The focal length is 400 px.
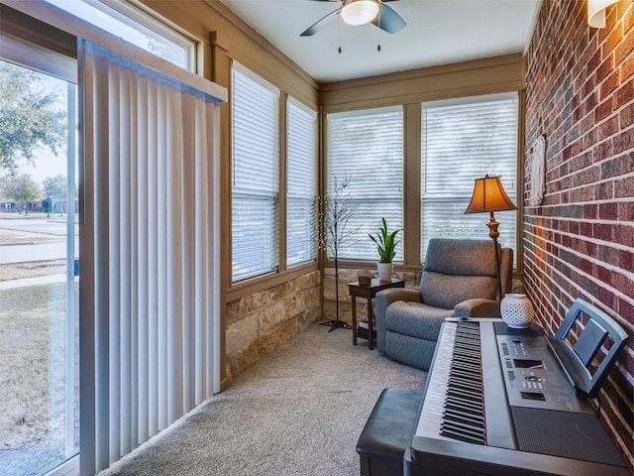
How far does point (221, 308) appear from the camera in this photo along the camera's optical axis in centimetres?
290

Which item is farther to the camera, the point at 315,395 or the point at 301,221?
the point at 301,221

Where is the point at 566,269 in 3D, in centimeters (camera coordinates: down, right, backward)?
(16, 125, -200)

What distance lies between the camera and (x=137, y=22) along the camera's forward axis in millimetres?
2357

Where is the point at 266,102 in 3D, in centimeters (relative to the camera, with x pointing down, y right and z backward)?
(-124, -46, -364)

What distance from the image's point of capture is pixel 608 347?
4.49 ft

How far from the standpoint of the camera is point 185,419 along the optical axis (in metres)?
2.51

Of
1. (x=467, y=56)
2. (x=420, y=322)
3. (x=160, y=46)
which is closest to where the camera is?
(x=160, y=46)

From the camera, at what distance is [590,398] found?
116 cm

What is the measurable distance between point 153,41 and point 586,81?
238 cm

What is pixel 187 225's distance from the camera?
97.7 inches

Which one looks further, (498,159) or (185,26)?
(498,159)

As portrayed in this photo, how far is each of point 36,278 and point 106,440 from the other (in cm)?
88

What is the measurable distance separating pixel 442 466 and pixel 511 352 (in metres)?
0.81

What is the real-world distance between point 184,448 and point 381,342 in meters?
1.93

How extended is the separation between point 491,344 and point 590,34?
4.40 feet

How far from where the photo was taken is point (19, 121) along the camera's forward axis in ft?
5.74

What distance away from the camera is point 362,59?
3.98m

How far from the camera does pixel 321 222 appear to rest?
4.73 meters

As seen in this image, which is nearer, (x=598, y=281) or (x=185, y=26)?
(x=598, y=281)

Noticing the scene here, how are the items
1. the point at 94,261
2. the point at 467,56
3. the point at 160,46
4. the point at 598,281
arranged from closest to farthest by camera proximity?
the point at 598,281, the point at 94,261, the point at 160,46, the point at 467,56

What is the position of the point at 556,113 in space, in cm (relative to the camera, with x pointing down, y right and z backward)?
(-73, 140, -233)

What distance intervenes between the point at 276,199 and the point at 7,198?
232 cm
